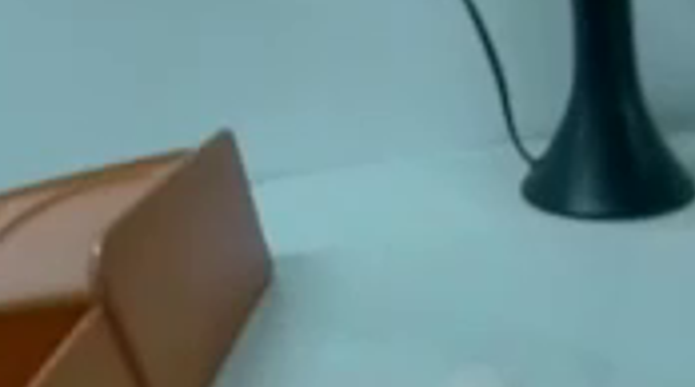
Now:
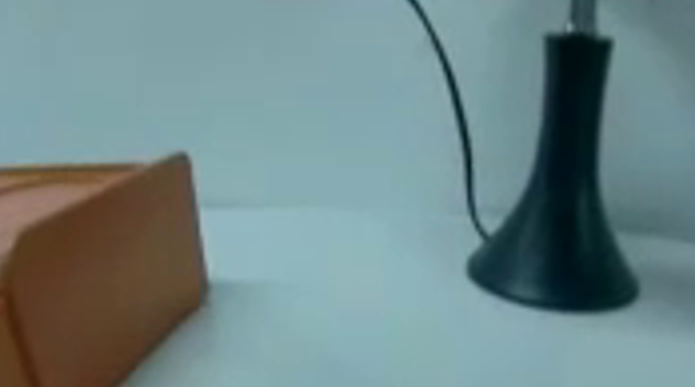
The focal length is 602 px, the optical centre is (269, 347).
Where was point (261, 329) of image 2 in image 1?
[340, 294]
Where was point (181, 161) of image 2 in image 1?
[226, 138]
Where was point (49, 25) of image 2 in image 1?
[42, 34]
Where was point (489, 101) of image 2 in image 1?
[512, 24]
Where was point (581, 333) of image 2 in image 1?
[651, 237]
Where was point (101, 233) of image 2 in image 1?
[169, 224]
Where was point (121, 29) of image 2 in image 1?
[117, 23]
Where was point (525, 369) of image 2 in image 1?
[617, 282]
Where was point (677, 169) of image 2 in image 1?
out of view
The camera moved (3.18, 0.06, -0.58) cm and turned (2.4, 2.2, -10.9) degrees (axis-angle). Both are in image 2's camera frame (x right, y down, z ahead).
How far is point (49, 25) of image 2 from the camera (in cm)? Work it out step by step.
Match in image 1: (42, 34)
Lens distortion: too large to triangulate
Depth ≈ 45.4 cm
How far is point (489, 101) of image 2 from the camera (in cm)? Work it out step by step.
Match in image 1: (512, 24)
Lens distortion: too large to triangulate
Depth ≈ 39.9 cm
